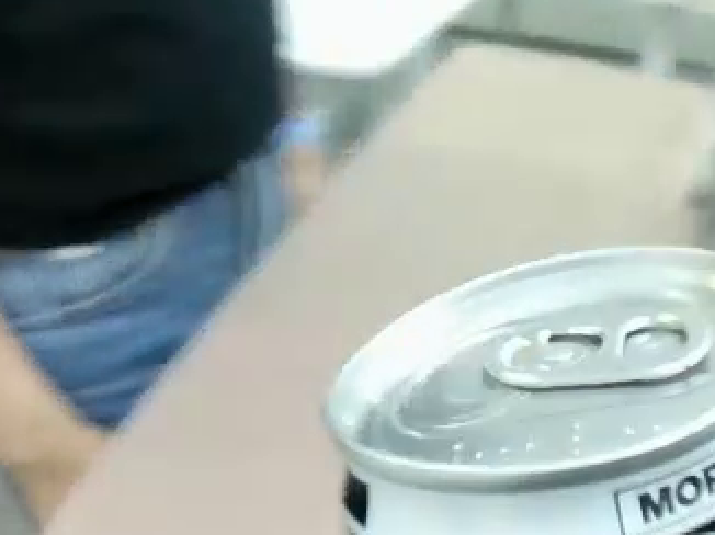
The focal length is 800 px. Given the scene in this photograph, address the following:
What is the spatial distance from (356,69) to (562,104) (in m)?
0.269

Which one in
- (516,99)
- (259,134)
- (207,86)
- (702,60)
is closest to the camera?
(207,86)

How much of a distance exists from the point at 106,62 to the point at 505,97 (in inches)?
20.88

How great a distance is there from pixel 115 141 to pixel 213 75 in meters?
0.085

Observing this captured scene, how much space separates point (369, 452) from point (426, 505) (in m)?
0.011

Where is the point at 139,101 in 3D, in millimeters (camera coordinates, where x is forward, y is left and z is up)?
(500, 144, 108)

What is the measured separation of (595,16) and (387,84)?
2417mm

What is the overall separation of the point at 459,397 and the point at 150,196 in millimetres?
467

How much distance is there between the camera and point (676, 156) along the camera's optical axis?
777 millimetres

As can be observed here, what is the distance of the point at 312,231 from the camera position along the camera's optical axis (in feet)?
2.193

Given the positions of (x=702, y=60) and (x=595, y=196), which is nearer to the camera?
(x=595, y=196)

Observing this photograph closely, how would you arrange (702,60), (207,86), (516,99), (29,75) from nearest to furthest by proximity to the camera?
(29,75), (207,86), (516,99), (702,60)

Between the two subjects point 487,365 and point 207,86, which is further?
point 207,86

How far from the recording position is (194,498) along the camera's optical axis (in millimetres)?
448

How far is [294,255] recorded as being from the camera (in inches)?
25.26

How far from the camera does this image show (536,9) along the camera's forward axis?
3174 millimetres

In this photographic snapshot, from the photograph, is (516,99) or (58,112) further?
(516,99)

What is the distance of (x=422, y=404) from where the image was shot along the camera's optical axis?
10.5 centimetres

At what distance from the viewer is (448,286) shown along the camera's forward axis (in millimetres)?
603

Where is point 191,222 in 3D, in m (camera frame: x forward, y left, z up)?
(0.580, 0.123, 0.034)

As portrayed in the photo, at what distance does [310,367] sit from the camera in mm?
536

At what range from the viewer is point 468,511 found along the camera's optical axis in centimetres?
8.6

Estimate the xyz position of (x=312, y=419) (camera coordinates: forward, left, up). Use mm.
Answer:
(497, 30, -96)
